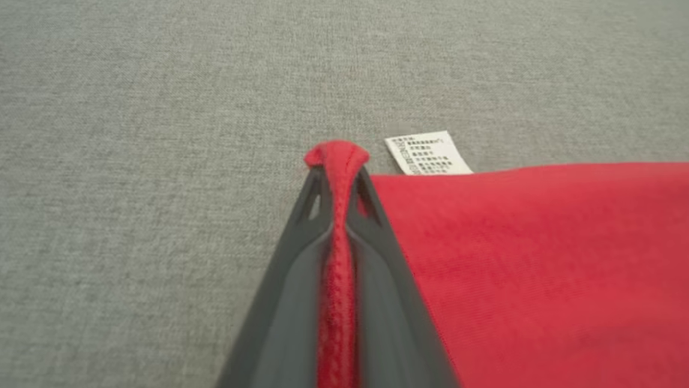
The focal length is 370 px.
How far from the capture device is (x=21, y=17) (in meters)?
0.168

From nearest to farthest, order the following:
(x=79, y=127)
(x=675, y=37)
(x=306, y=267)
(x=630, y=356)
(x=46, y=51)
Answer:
(x=306, y=267) → (x=630, y=356) → (x=79, y=127) → (x=46, y=51) → (x=675, y=37)

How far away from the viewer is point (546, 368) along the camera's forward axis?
98 mm

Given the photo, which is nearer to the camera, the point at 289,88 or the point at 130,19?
the point at 289,88

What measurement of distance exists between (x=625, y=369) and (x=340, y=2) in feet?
0.650

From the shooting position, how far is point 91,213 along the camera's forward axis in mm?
114

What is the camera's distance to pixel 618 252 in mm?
119

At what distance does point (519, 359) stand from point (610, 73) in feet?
0.517

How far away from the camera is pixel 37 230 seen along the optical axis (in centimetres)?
10.9

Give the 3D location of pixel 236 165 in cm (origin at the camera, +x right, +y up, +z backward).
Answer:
(-3.8, 1.0, -12.8)

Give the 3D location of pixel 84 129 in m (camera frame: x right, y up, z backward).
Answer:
(-0.099, 0.024, -0.131)

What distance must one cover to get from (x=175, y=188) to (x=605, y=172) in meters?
0.156

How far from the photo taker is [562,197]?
12.6cm

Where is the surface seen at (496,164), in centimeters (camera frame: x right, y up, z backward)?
(5.7, 1.1, -13.9)

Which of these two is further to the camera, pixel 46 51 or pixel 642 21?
pixel 642 21

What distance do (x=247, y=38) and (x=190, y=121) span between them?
59mm

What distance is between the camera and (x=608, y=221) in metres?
0.124

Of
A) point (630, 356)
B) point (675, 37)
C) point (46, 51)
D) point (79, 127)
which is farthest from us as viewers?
point (675, 37)

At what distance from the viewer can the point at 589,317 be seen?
106 mm

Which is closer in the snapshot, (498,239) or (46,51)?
(498,239)

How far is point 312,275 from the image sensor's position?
7.1 centimetres

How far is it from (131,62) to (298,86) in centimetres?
7.7
